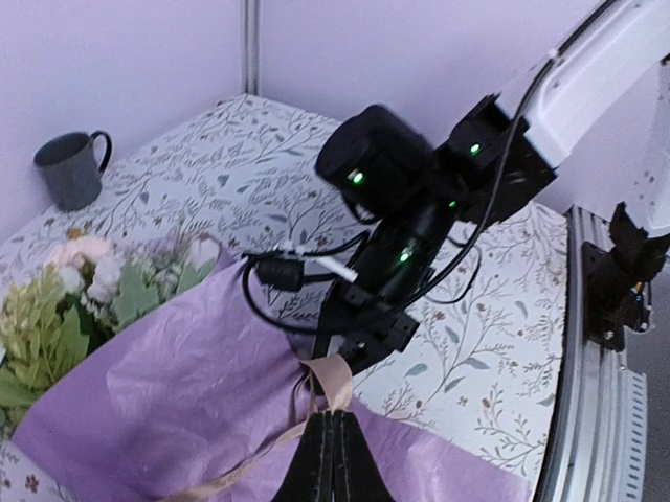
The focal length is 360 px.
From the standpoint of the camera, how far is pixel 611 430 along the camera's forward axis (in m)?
0.27

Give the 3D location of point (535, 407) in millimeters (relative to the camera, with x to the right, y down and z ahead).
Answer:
(207, 164, 297)

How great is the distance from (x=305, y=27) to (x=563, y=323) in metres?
0.68

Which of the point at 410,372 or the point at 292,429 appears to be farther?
the point at 410,372

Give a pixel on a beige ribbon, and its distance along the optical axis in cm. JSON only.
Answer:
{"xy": [331, 379], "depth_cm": 25.5}

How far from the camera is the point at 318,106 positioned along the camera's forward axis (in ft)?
2.36

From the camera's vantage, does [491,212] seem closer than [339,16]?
Yes

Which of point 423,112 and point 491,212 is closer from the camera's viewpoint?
point 491,212

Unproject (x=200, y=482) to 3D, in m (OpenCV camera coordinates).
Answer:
(-0.089, 0.161, 0.194)

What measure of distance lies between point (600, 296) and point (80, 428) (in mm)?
580

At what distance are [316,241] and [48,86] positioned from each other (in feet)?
1.47

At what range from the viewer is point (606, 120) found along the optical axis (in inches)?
17.74

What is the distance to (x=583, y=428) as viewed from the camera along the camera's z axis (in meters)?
0.28

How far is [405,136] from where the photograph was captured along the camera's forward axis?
0.755 feet

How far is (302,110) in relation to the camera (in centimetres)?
68.8

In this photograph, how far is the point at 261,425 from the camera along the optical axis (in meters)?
0.25

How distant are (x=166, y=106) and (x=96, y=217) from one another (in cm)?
27.5

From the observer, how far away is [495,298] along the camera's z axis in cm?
39.4
